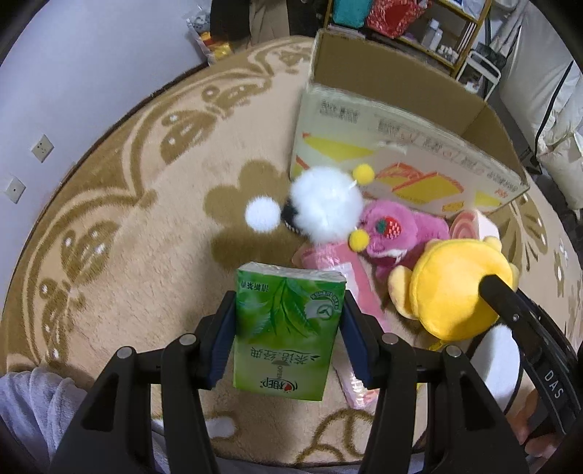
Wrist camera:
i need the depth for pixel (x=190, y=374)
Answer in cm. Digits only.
6.0
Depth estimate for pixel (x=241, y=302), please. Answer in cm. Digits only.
10.4
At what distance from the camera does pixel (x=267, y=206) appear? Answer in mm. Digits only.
204
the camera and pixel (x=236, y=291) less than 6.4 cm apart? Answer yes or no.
no
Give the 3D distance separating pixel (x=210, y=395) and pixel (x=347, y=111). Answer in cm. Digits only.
22.6
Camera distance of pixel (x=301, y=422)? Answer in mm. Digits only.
137
